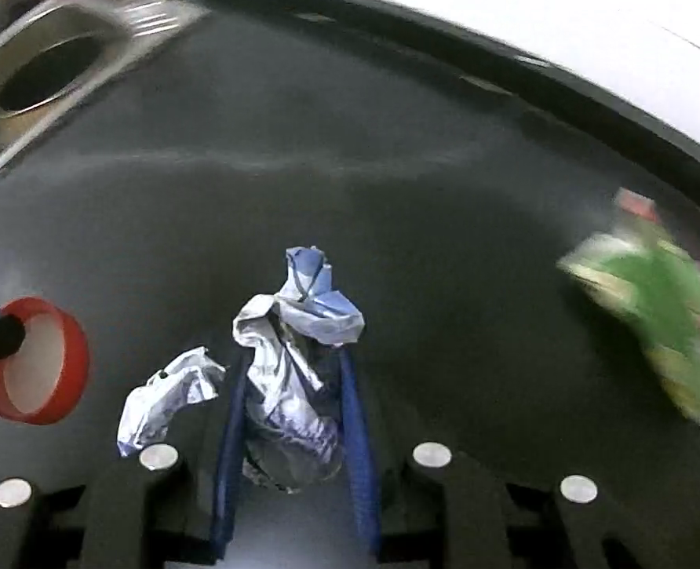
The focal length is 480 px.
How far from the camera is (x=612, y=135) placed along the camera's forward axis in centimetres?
32.9

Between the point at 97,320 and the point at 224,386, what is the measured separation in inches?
10.57

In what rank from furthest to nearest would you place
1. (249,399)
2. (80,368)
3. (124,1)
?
(124,1)
(80,368)
(249,399)

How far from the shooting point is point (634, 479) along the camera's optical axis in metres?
0.227

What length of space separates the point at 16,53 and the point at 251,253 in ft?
2.507

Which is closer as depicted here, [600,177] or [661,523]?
[661,523]

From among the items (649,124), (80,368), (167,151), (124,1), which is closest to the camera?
(80,368)

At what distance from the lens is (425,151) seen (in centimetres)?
36.1

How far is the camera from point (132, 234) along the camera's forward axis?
359 millimetres

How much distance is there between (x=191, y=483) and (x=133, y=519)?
0.016 m

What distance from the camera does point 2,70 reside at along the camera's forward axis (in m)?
0.661

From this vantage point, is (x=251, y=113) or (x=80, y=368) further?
(x=251, y=113)

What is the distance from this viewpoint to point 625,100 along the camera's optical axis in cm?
31.1

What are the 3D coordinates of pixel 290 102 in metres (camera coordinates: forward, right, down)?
(0.410, -0.051, -0.163)

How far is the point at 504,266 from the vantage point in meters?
0.305

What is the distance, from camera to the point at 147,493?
2.65 inches

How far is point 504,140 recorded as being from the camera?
0.356m

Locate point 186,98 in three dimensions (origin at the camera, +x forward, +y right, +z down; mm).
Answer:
(438, -161, -185)

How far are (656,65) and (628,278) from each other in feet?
0.519

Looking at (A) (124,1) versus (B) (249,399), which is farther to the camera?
(A) (124,1)

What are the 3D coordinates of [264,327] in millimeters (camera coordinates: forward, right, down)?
(123, -22, 11)

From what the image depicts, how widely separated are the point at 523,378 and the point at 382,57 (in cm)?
32.1
